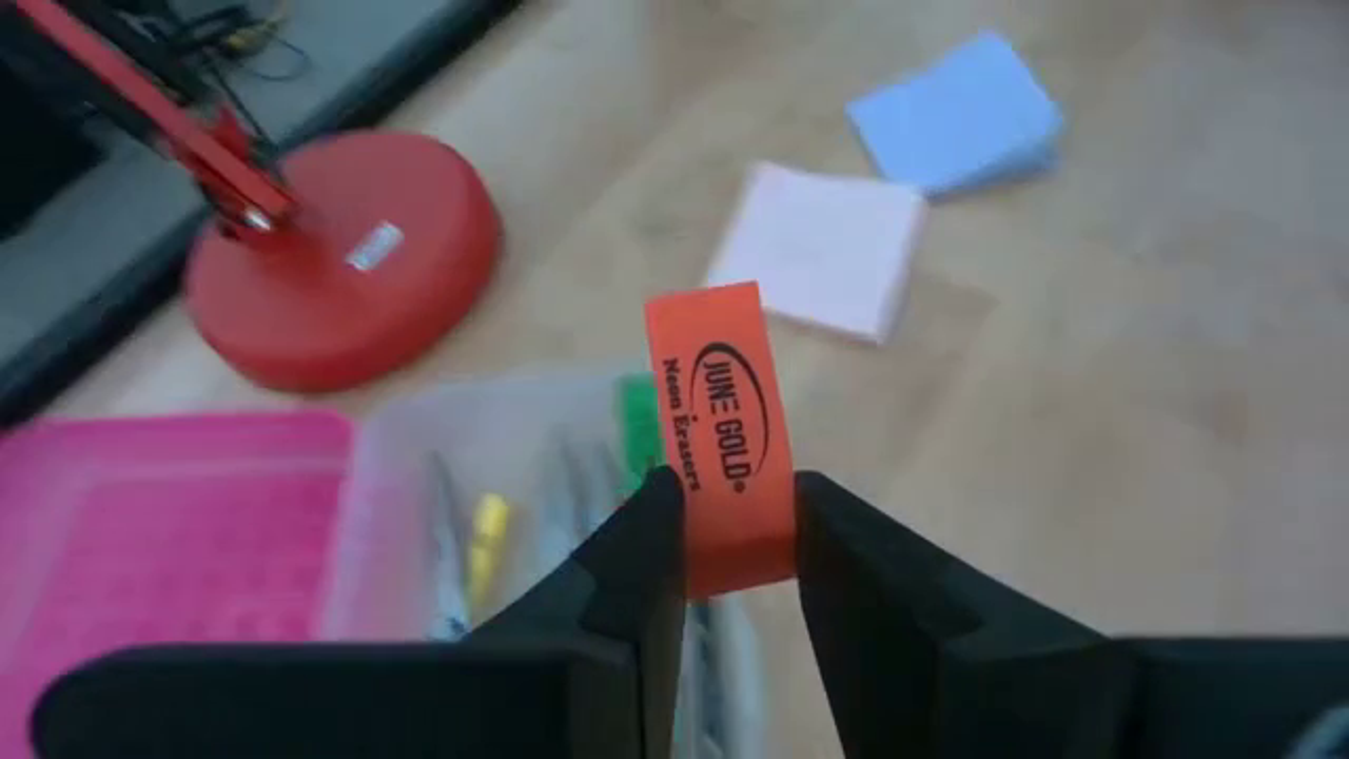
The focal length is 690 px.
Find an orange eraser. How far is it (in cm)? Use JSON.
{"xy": [724, 422], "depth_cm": 10.8}
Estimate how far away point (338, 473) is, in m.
0.27
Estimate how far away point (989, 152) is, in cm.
30.5
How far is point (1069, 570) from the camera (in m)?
0.22
